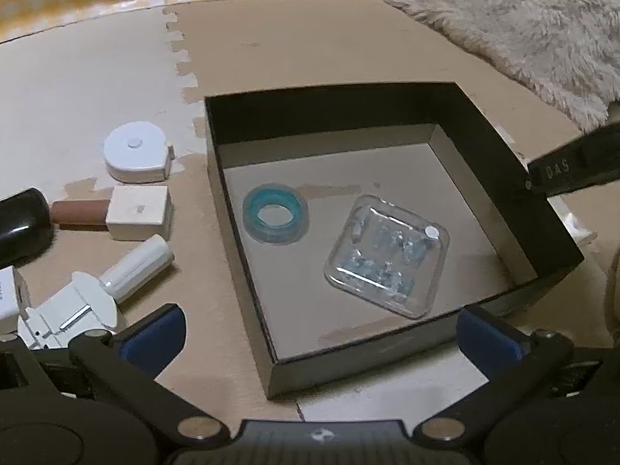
**Question:** What distance separates the white plug adapter from the camera?
**Answer:** ~0.197 meters

**Question:** please estimate depth for the white block
**Answer:** ~0.244 meters

**Question:** Looking at the picture, what's the actual width of the white tube?
**Answer:** ~0.021 meters

